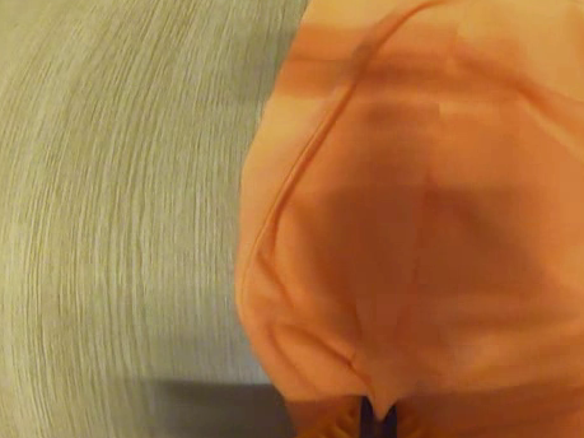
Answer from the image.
Camera distance of the spot at pixel [317, 410]?
=> 13.0 centimeters
Where along the depth axis is the pale wood worktop at [71, 181], counting from the camera?
=> 16.8 centimeters
Guess how far the spot at pixel [361, 283] is from the lens.
=> 14.1 centimeters
